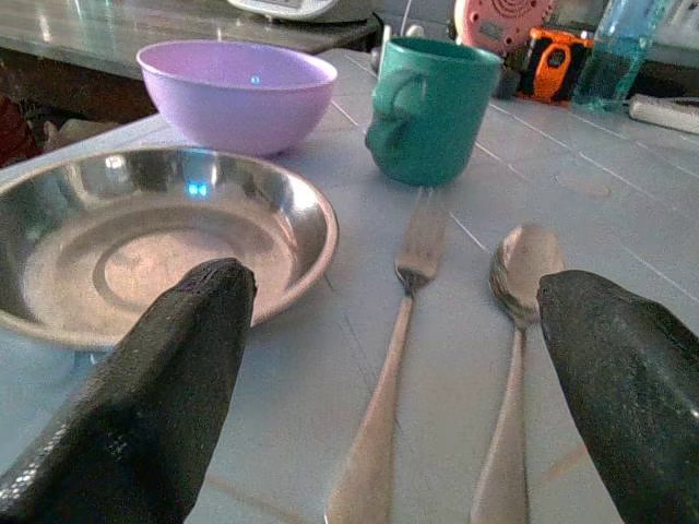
### Is the fork at <392, 361> or is point <639, 285> the farther one from the camera? Return JSON.
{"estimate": "point <639, 285>"}

### Is point <6, 336> or is point <512, 500> the farther one from the camera? Return JSON.
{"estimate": "point <6, 336>"}

### Is point <328, 219> or is point <152, 152> the farther one from the camera? Return JSON.
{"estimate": "point <152, 152>"}

### Is point <127, 290> or is point <424, 87> the farther one from the camera? Return JSON.
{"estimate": "point <424, 87>"}

### Point <152, 152> is how far from the fork at <392, 361> in cm? Return JSON.
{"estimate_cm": 18.2}

